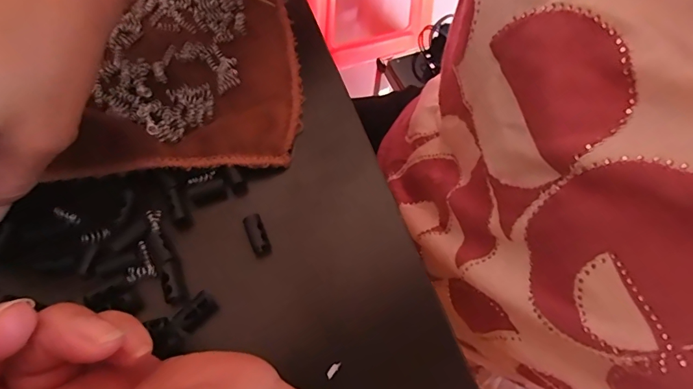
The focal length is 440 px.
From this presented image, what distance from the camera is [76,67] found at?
17.8cm

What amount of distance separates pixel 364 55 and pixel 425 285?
0.82 metres

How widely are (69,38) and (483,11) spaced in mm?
184

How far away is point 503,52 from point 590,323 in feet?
0.41

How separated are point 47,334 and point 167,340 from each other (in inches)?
2.43

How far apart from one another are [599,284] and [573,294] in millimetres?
14

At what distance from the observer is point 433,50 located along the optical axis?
0.85m

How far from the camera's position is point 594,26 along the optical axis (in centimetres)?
16.9

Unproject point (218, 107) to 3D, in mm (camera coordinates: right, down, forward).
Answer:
(-75, -51, 256)

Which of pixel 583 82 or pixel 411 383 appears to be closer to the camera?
pixel 583 82

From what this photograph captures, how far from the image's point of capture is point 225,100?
0.26 meters

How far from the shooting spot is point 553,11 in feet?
0.60

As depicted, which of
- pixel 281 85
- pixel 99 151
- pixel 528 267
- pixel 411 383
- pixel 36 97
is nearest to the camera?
pixel 36 97

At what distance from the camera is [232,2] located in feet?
0.96

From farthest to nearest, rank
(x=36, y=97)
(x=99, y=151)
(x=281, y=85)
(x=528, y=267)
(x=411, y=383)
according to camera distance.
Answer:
1. (x=411, y=383)
2. (x=281, y=85)
3. (x=99, y=151)
4. (x=528, y=267)
5. (x=36, y=97)

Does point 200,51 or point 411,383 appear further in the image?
point 411,383

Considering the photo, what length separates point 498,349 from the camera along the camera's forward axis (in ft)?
0.86

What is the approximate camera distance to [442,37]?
2.746 feet

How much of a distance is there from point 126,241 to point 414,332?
0.26 metres

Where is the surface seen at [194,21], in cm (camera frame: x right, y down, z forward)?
(-9.8, -11.1, 28.4)

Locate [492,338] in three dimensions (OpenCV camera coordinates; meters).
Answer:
(0.087, 0.085, 0.261)

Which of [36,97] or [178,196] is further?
[178,196]

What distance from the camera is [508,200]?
0.715ft
